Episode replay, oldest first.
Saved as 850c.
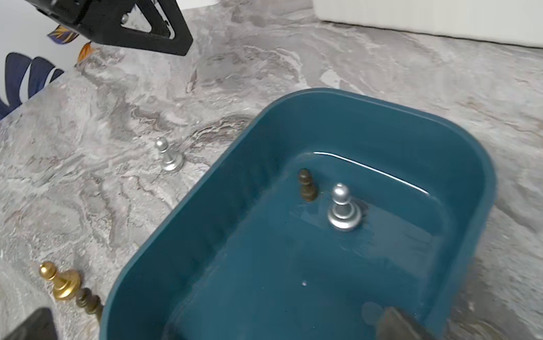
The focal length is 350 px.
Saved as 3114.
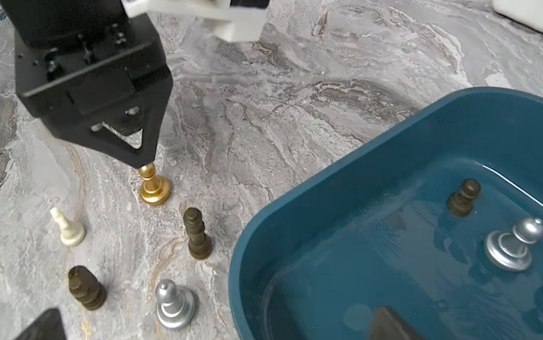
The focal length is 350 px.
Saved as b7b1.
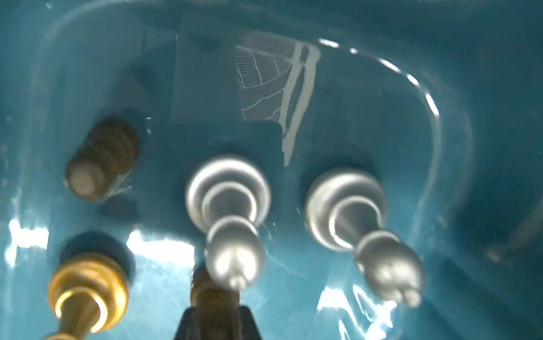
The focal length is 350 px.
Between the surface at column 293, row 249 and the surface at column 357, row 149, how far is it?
~0.037 m

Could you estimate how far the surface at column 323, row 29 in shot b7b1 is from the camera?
~0.097 m

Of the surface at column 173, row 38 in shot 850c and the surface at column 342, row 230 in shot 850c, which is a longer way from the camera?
the surface at column 342, row 230 in shot 850c

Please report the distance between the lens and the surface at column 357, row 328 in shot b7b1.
~0.138 m

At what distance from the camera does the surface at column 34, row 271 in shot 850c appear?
~0.324 m

